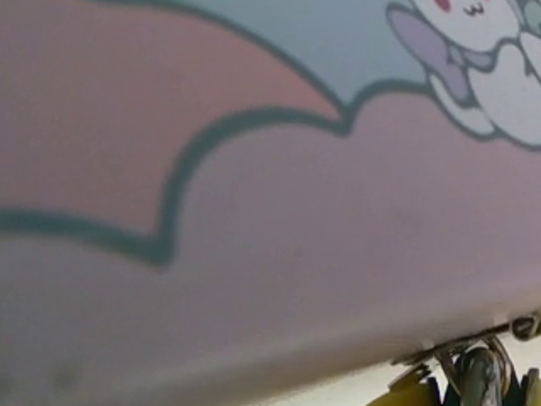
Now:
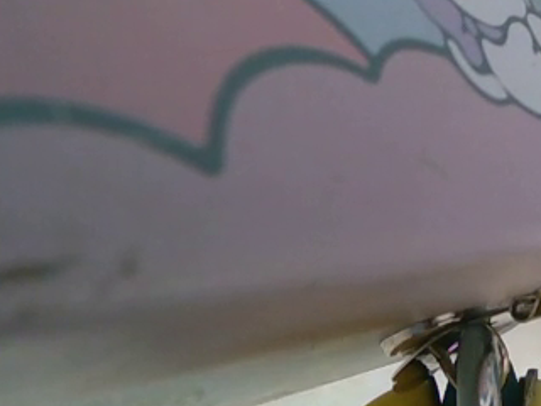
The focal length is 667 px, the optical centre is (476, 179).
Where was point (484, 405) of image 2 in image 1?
moved
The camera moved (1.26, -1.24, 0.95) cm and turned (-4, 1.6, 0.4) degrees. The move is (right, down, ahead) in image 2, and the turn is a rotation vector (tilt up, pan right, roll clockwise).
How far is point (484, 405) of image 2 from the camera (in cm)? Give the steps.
In image 1: it moved, so can't triangulate
Depth by eye ≈ 7.1 cm
